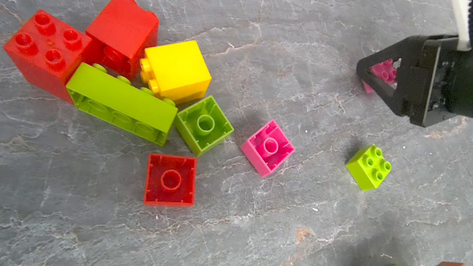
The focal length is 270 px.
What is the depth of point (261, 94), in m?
0.26
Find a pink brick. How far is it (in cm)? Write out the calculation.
Position in the image: (267, 148)
Endpoints: (251, 162), (285, 136)
Span in pixels = sqrt((285 - 251)^2 + (162 - 136)^2) = 43 px
True span ≈ 3.7 cm
Depth = focal length * true span / span in pixels = 270 * 3.7 / 43 = 23.2 cm
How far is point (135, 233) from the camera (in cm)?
18.4
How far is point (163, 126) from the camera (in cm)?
17.9
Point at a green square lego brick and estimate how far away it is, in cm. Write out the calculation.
Position in the image: (203, 126)
Endpoints: (183, 138), (222, 112)
Span in pixels = sqrt((222 - 183)^2 + (138 - 112)^2) = 47 px
True span ≈ 3.6 cm
Depth = focal length * true span / span in pixels = 270 * 3.6 / 47 = 20.7 cm
